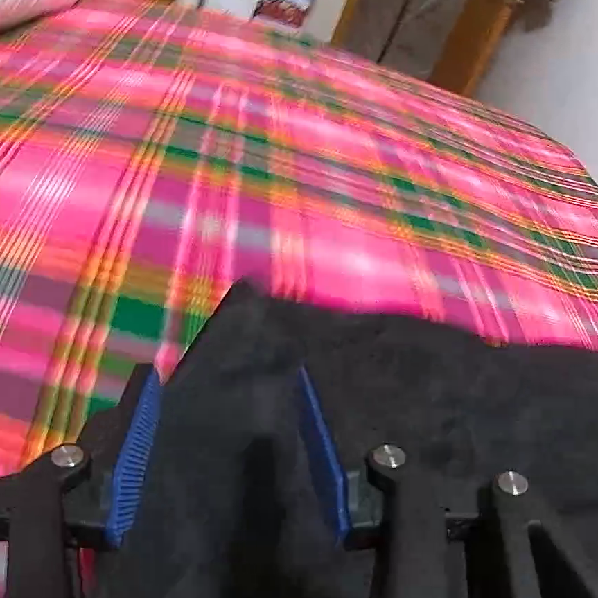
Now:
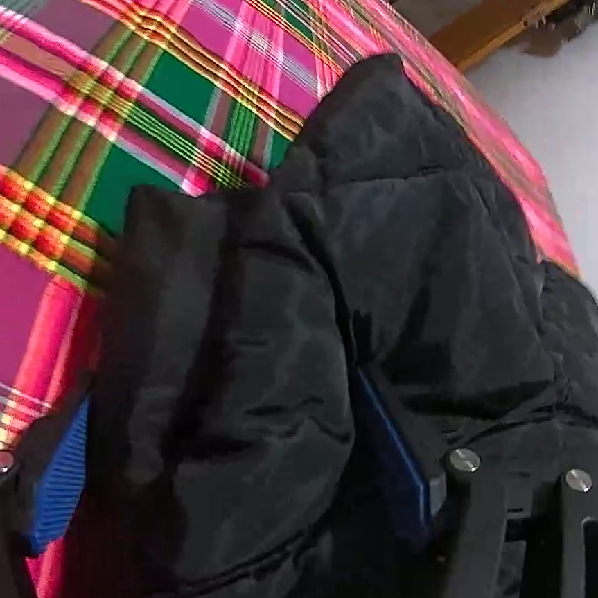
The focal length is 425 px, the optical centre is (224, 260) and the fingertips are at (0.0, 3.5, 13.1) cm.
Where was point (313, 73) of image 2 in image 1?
[269, 226]
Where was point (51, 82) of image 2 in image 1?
[41, 356]
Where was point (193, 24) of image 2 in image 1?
[143, 245]
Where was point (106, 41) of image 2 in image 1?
[73, 303]
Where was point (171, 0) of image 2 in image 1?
[122, 227]
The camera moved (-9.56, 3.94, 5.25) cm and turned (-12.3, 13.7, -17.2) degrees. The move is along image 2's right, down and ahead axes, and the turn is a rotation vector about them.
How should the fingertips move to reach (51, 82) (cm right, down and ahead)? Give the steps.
Same point in image 1: (41, 356)
Lens distortion: large, but it mostly cancels out here
Without the rotation = (41, 356) rotated by (12.3, -13.7, 17.2) degrees = (-102, 189)
Disparity in x = -102 - 51 = -153 px
Pixels from centre = -102 - 224 = -326 px
Depth = (focal length · move right - pixels from centre · move ahead) / disparity = (425 · (-9.56) - (-326) · 5.25) / (-153) = (-4063 - (-1711.5)) / (-153) = -2351.5 / (-153) = 15.4 cm
Right of the camera ≈ -7.1 cm
Down from the camera ≈ -7.4 cm
From the fingertips = (right, down, depth) - fingertips = (-7.1, -7.4, 15.4) - (0.0, 3.5, 13.1) = (-7.1, -10.9, 2.3) cm
Between the fingers? no
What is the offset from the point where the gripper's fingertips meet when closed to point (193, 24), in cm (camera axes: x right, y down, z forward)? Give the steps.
Same point in image 1: (143, 245)
Lens distortion: large, but it mostly cancels out here
Without the rotation = (143, 245) rotated by (12.3, -13.7, 17.2) degrees = (50, 105)
Disparity in x = 50 - 193 = -143 px
Pixels from centre = 50 - 224 = -174 px
Depth = (focal length · move right - pixels from centre · move ahead) / disparity = (425 · (-9.56) - (-174) · 5.25) / (-143) = (-4063 - (-913.5)) / (-143) = -3149.5 / (-143) = 22.0 cm
Right of the camera ≈ -1.8 cm
Down from the camera ≈ -13.8 cm
From the fingertips = (right, down, depth) - fingertips = (-1.8, -13.8, 22.0) - (0.0, 3.5, 13.1) = (-1.8, -17.3, 8.9) cm
Between the fingers? no
